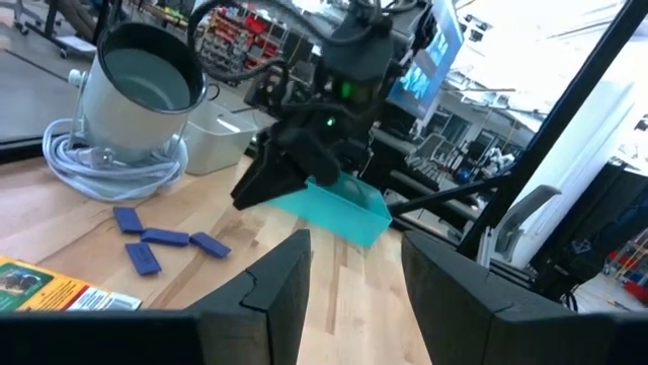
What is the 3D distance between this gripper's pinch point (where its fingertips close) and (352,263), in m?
0.39

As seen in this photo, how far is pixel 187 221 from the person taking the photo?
1.268 feet

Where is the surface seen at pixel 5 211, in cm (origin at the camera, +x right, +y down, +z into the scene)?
(-28.0, 2.3, 28.3)

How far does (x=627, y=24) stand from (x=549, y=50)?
3.65 m

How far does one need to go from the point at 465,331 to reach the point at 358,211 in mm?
501

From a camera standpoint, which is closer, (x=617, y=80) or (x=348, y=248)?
(x=348, y=248)

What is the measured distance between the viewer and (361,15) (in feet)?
0.94

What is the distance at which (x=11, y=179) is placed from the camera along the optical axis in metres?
0.32

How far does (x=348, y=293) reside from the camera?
1.281 ft

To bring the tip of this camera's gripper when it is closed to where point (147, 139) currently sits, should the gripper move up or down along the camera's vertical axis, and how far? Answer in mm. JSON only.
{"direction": "up", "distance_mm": 75}

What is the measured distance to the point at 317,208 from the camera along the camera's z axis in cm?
57.4

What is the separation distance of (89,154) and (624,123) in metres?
3.98

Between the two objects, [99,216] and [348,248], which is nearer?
[99,216]

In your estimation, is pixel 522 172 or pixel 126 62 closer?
pixel 126 62

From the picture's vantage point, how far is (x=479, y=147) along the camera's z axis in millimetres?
3356

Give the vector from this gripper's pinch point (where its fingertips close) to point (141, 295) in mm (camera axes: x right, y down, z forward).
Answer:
(-160, 70, 154)

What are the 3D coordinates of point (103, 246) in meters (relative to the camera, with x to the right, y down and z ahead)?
(-0.201, 0.055, 0.293)

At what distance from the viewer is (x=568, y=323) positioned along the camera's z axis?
4.2 cm

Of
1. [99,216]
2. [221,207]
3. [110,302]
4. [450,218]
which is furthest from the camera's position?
[450,218]

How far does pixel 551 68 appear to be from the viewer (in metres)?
3.50

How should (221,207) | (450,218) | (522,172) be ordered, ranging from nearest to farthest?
(221,207) < (522,172) < (450,218)

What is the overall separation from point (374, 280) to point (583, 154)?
3.52 meters

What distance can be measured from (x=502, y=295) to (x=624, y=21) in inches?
31.28

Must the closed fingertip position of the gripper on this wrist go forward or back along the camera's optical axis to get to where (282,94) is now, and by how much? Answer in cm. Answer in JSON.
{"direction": "forward", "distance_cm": 20.6}

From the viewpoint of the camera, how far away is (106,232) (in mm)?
310

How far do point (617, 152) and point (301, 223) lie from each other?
3710 millimetres

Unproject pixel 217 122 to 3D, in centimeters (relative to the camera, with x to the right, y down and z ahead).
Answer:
(-23.3, -13.4, 69.6)
